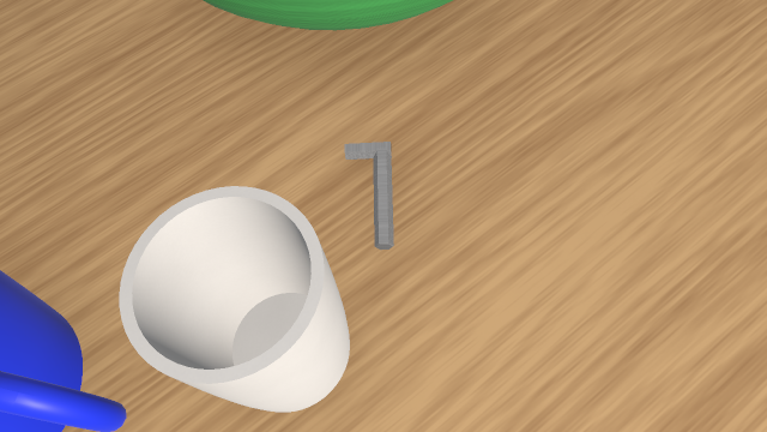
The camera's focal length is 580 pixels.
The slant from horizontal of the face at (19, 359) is 85°.
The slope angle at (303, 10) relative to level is 73°.
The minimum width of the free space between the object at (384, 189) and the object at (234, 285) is 3.0 centimeters.
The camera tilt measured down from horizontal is 64°.
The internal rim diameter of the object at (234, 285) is 5.0 centimeters.
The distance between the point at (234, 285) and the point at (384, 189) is 7.9 centimeters.
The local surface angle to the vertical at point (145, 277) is 0°.
